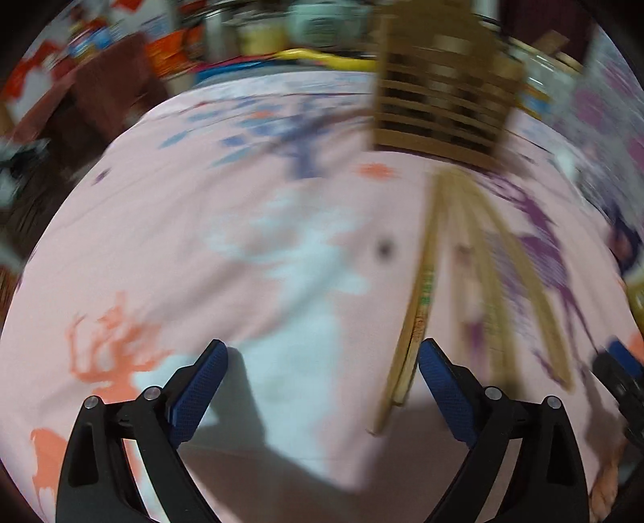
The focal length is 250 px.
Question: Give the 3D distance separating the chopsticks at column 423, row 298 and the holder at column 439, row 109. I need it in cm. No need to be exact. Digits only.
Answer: 17

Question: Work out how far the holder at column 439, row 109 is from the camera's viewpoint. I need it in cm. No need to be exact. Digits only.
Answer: 17

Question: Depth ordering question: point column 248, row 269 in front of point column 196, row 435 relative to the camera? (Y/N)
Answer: N

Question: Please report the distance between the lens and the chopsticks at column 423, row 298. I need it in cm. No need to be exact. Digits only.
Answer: 13

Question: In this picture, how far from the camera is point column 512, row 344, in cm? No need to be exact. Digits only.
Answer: 12

